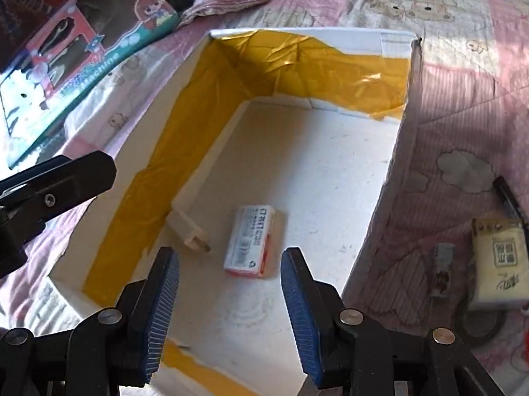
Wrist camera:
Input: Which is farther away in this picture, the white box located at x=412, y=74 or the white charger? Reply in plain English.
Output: The white charger sits farther back.
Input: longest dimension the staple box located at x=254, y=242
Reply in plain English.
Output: Probably 7.1 centimetres.
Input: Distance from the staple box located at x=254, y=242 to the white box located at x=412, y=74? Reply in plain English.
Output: Roughly 20.0 centimetres.
